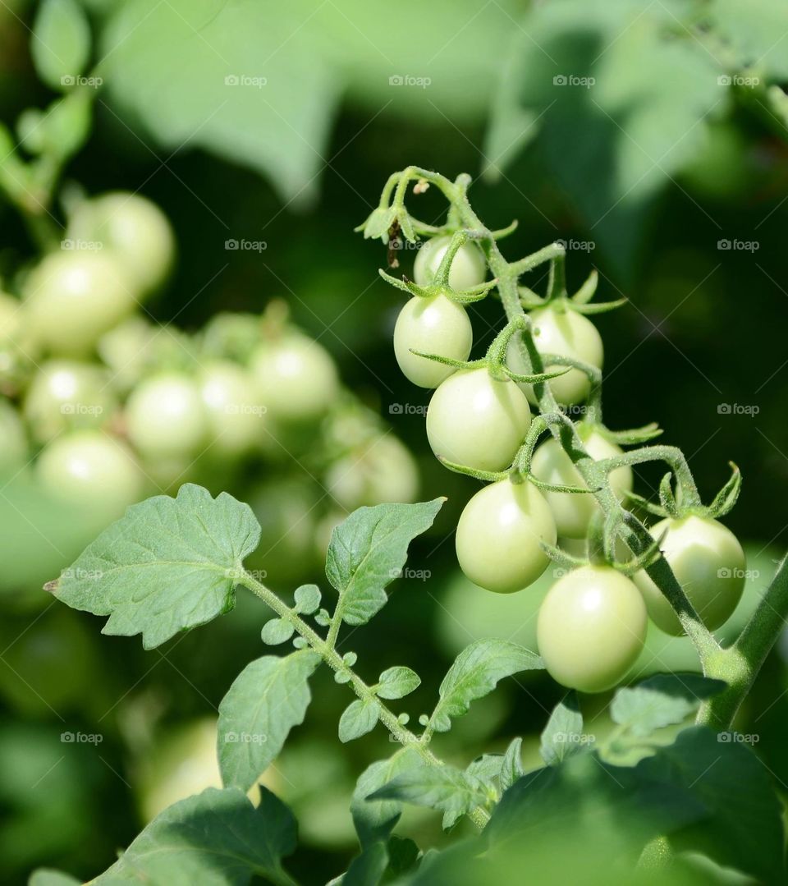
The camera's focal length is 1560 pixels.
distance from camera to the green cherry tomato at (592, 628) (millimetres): 310
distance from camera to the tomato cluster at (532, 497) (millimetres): 315
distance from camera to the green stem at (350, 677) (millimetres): 309
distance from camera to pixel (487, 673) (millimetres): 314
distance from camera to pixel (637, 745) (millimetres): 286
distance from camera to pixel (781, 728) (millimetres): 397
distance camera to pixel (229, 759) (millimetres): 297
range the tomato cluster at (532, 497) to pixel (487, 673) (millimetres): 36
